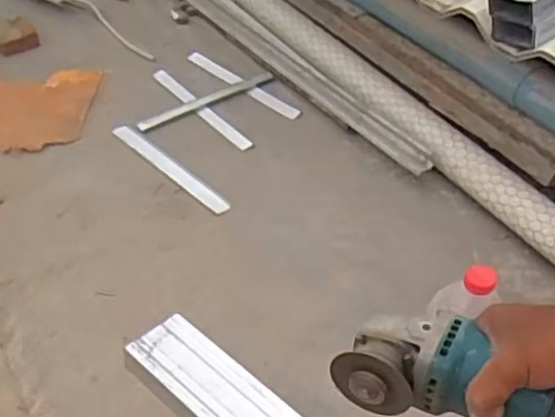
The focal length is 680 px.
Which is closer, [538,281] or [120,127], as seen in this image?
[538,281]

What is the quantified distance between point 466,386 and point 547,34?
67.8 cm

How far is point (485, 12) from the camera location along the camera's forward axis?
3.509 feet

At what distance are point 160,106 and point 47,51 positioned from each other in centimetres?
33.1

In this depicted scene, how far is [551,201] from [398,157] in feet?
0.91

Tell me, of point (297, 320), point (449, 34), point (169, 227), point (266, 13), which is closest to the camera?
point (297, 320)

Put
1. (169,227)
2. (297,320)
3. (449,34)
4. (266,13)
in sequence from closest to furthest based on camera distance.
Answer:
(297,320), (169,227), (449,34), (266,13)

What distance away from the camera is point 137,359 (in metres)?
0.71

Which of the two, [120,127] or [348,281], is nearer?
[348,281]

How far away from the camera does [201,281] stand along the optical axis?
1.08 m

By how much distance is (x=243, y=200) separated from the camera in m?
1.24

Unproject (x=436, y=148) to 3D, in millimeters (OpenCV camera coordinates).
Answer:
(284, -106, 1237)

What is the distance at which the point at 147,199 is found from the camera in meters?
1.23

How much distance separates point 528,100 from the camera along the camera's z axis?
121.8 cm

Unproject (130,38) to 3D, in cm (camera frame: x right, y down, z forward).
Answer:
(-34.7, -39.9, 164.9)

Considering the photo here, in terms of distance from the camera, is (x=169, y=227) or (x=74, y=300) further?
(x=169, y=227)

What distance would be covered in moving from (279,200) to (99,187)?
1.076 ft

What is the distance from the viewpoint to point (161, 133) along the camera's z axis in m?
1.37

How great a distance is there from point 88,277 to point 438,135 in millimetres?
662

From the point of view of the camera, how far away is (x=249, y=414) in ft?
2.17

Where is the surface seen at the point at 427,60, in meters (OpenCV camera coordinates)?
(0.303, -0.297, 1.409)

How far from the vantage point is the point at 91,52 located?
5.243 feet

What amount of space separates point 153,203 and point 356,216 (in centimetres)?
36.3
